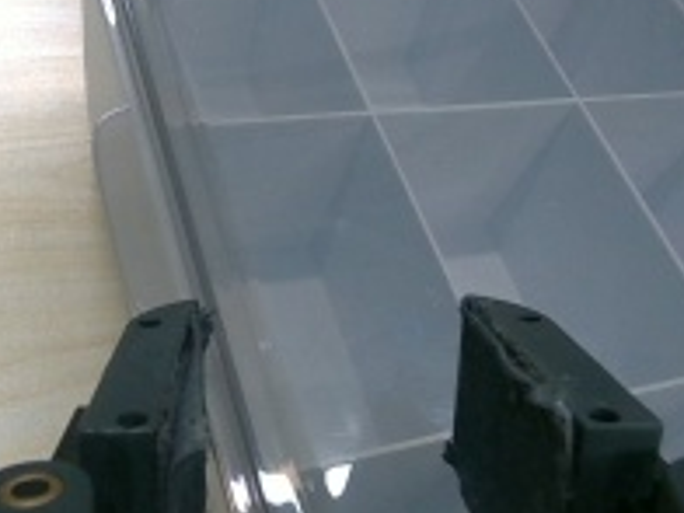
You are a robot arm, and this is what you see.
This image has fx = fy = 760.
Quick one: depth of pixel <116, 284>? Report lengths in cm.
20.1
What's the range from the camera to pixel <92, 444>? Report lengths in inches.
2.7
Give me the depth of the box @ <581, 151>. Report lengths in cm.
20.2
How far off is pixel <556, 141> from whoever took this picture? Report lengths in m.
0.202
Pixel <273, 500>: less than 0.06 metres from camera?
nope
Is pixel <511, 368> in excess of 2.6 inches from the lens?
yep
